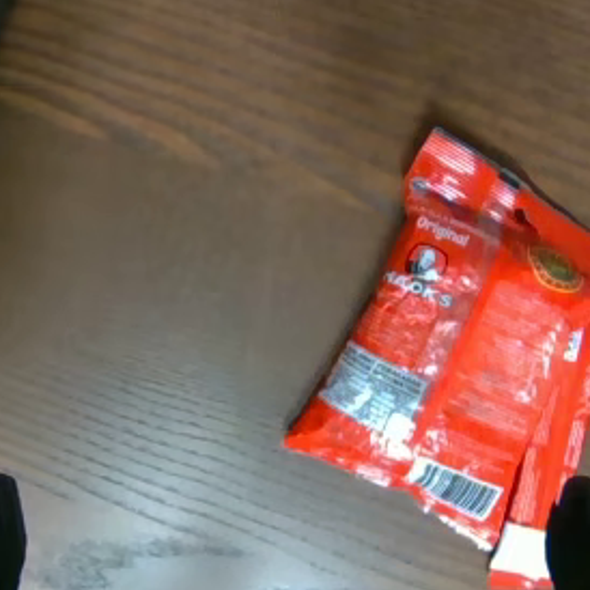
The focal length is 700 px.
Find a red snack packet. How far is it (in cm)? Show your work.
Location: (502, 276)
Edge pixels: (388, 486), (532, 195)
Apparent size = √((532 − 388)² + (486 − 195)²) = 325 px
Real size ≈ 15.4 cm
Depth = focal length × real size / apparent size = 700 × 15.4 / 325 = 33.2 cm
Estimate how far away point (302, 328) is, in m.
0.348
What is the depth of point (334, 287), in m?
0.348
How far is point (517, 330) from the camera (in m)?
0.311
